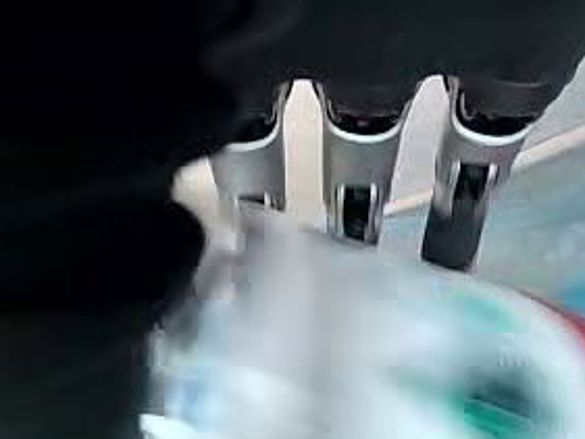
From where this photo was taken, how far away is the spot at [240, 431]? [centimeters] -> Maybe 8.5 cm.
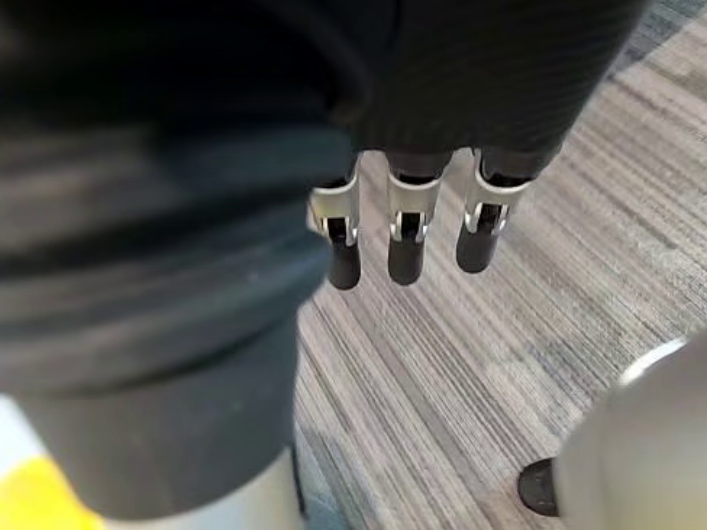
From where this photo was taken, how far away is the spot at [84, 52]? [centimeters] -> Maybe 4.5 cm.
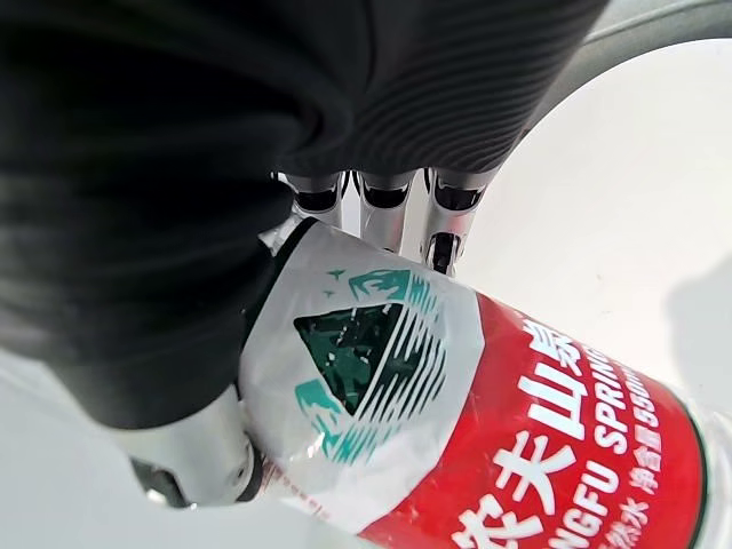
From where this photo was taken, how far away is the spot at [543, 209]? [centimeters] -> Maybe 33.4 cm.
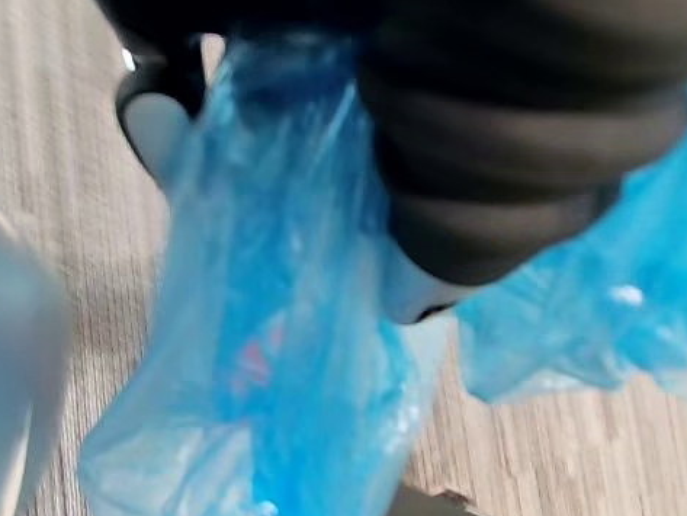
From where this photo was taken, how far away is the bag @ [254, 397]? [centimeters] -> Maybe 11.3 cm.
